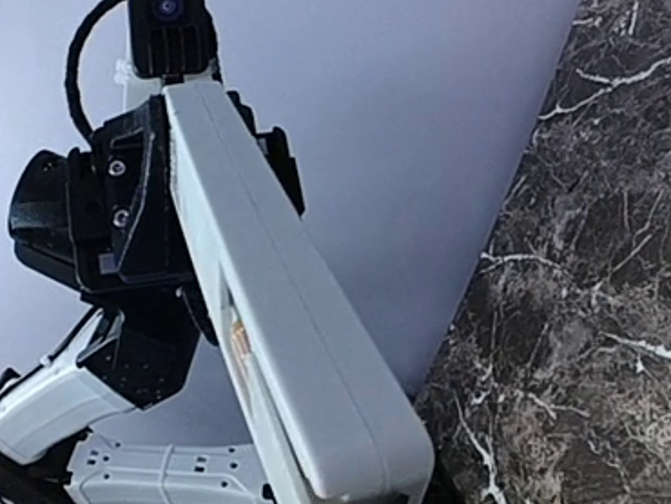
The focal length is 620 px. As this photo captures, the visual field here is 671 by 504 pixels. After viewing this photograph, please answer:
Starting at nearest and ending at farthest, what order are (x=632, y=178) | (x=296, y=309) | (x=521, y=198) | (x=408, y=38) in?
(x=296, y=309)
(x=632, y=178)
(x=521, y=198)
(x=408, y=38)

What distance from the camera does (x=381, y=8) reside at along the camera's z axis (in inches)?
25.37

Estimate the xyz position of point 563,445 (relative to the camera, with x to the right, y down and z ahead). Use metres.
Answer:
(0.158, 0.135, 0.400)

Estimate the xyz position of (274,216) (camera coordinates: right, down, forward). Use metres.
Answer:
(-0.013, -0.008, 0.132)

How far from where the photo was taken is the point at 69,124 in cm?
62.2

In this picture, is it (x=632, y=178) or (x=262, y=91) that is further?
(x=262, y=91)

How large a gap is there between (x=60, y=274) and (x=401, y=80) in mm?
443

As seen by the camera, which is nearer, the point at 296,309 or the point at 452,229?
the point at 296,309

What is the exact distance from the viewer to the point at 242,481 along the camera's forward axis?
473 mm

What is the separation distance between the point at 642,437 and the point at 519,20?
50.3 cm

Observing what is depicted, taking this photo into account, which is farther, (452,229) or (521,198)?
(452,229)

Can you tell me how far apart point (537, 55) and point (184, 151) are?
612 millimetres

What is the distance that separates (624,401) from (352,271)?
370mm

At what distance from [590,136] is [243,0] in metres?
0.383

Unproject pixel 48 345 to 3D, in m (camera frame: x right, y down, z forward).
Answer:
(-0.327, 0.108, 0.653)

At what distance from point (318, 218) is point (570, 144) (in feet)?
0.905

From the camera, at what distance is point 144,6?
0.838 feet

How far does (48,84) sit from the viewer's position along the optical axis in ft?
2.006

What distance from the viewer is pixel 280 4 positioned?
0.631 meters

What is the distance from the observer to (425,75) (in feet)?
2.159

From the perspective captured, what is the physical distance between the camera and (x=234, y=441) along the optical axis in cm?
69.3

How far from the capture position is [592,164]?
0.501 m

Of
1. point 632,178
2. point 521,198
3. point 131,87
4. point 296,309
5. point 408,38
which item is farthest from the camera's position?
point 408,38
